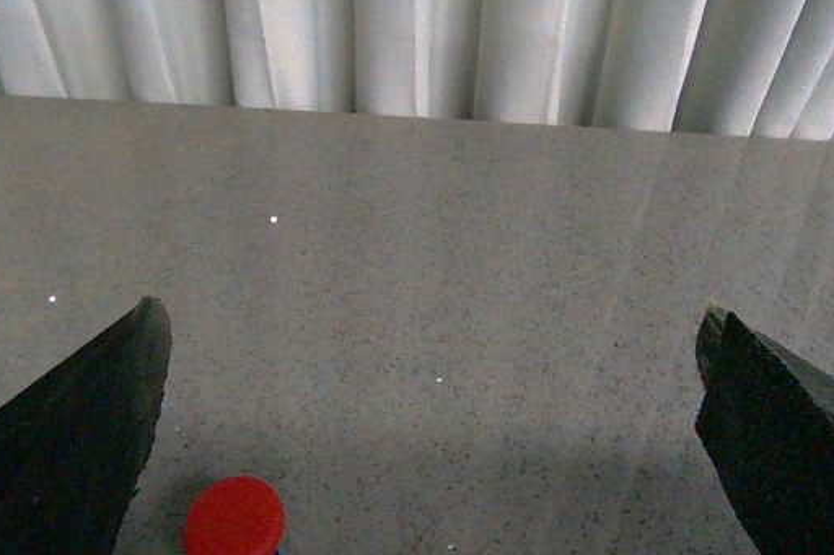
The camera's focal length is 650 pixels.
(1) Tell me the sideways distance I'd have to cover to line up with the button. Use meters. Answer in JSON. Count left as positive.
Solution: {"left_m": 0.060}
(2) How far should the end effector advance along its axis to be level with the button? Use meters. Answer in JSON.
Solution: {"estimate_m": 0.074}
